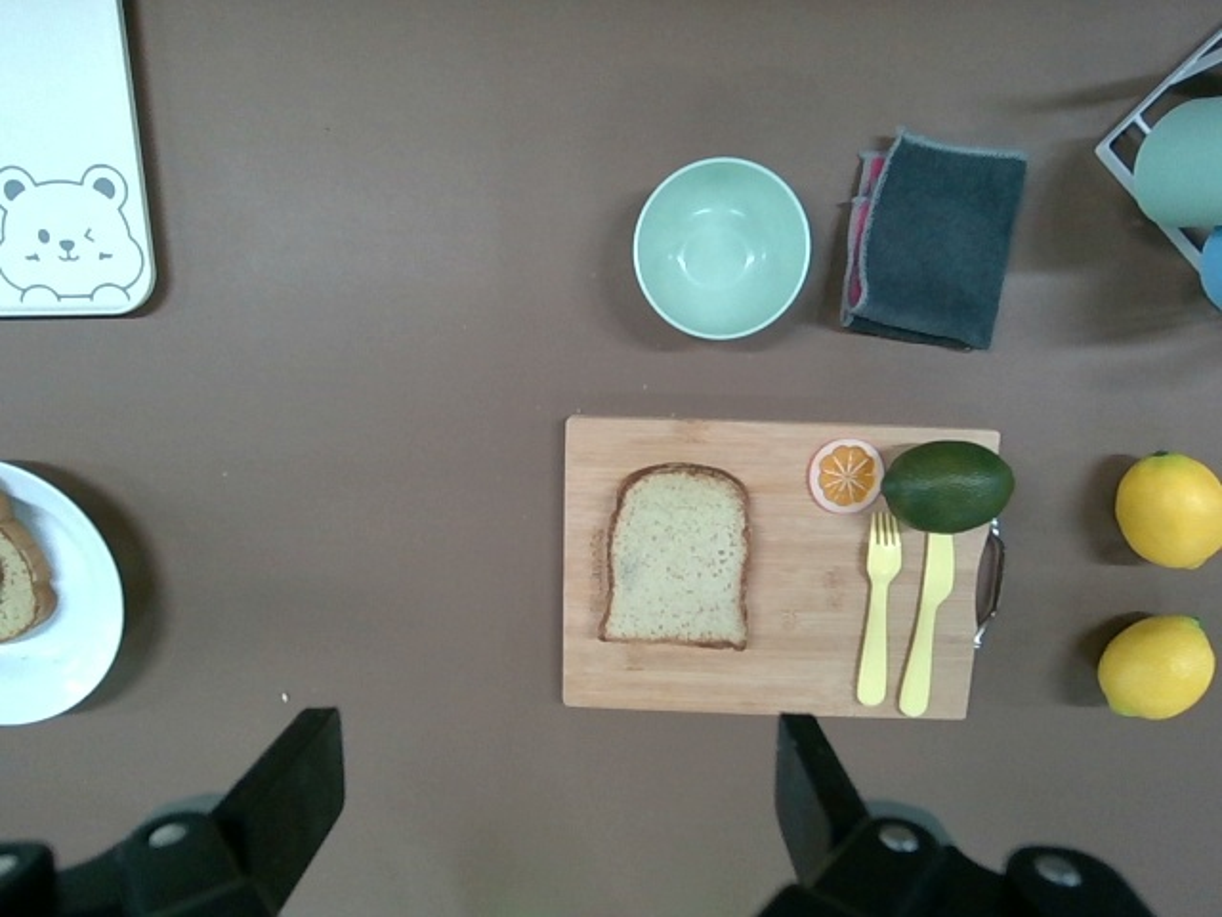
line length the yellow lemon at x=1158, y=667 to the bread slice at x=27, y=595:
855 mm
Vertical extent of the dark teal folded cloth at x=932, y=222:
40 mm
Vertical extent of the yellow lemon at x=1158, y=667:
59 mm
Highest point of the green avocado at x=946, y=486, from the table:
78 mm
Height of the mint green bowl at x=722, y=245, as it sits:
48 mm
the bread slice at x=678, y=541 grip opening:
110 mm
